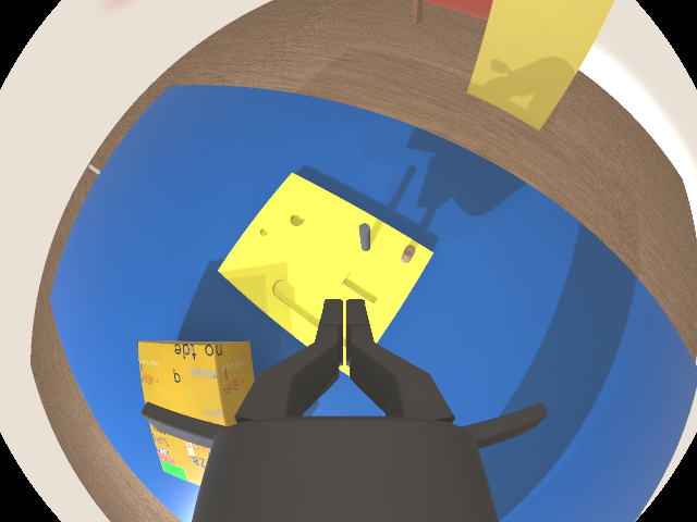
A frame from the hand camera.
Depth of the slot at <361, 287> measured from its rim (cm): 0.3 centimeters
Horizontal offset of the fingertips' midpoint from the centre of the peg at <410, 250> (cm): 5.9 centimeters
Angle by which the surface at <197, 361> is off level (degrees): 0°
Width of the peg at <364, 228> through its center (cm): 0.7 centimeters
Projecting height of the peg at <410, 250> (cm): 2.2 centimeters
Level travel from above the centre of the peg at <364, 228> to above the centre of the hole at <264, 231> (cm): 8.4 centimeters
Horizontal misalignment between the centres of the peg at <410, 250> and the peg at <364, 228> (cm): 3.1 centimeters
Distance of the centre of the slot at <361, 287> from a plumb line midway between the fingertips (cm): 2.5 centimeters
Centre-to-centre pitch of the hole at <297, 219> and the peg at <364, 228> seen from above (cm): 6.0 centimeters
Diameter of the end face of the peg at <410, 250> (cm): 0.7 centimeters
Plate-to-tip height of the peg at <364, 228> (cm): 3.6 centimeters
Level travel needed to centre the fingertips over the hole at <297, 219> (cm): 9.2 centimeters
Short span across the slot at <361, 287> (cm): 1.0 centimeters
